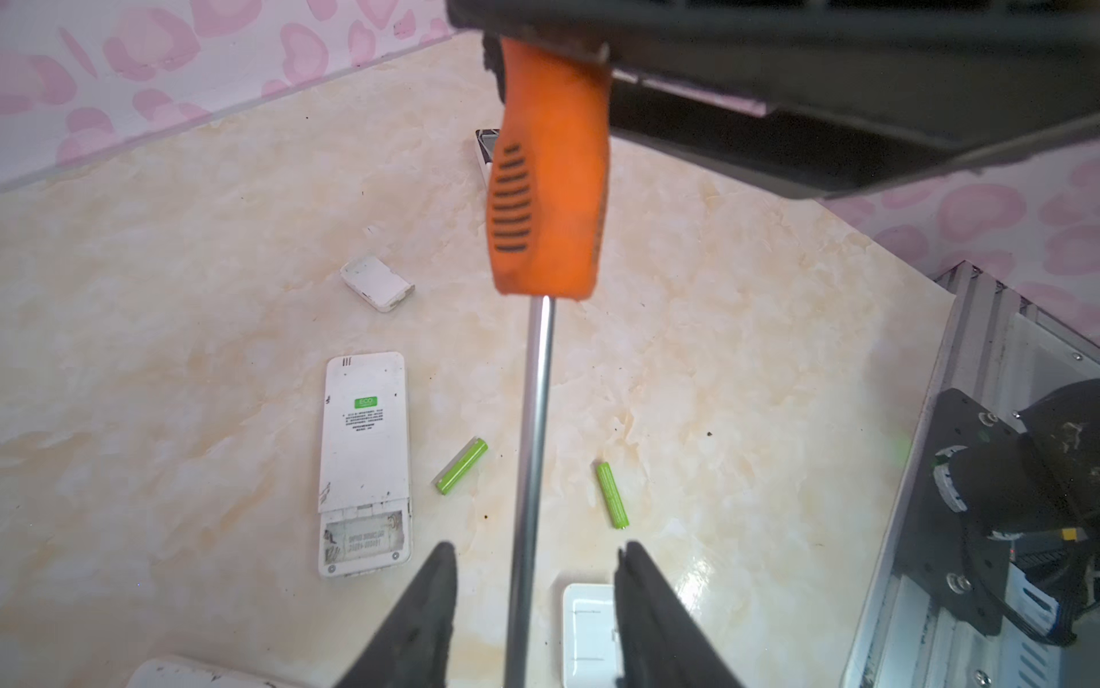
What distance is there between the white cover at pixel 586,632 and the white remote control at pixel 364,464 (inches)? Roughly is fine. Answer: 7
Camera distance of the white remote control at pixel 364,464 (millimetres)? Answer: 255
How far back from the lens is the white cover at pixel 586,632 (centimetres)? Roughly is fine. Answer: 24
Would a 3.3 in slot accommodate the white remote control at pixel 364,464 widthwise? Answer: yep
